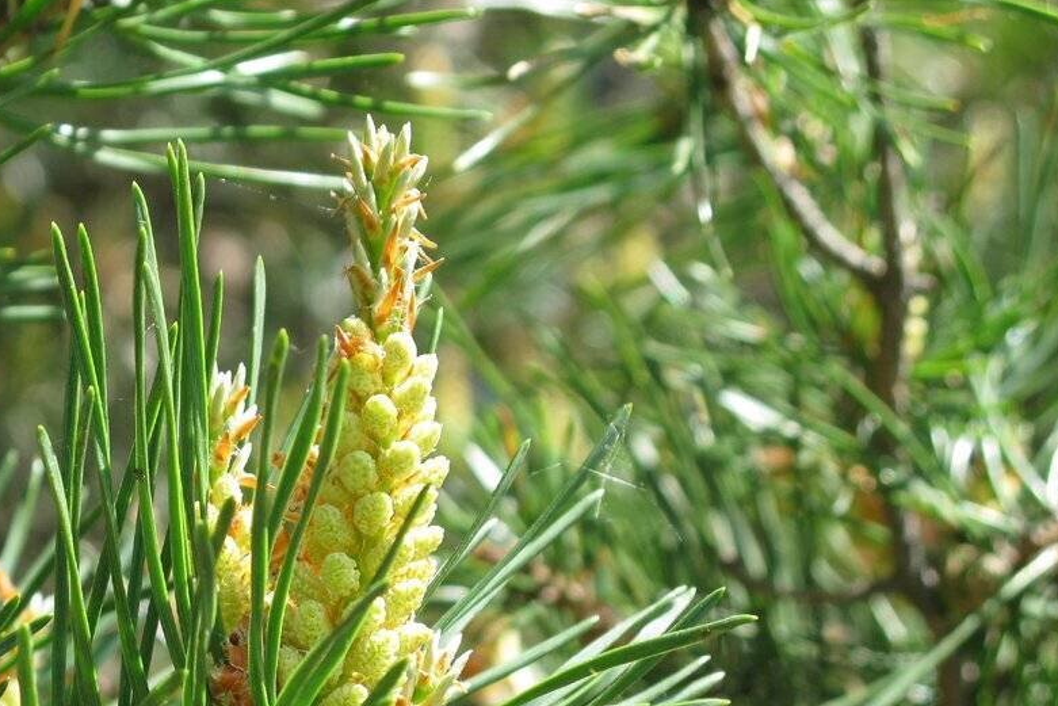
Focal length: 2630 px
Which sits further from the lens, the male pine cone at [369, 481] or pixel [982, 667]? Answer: pixel [982, 667]
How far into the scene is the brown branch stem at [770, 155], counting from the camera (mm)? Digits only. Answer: 373
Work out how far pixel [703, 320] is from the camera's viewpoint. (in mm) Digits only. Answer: 416
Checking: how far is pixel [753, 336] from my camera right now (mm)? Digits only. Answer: 411
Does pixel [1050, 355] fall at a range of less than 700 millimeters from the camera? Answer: Yes
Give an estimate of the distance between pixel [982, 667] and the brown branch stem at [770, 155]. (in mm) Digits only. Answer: 78
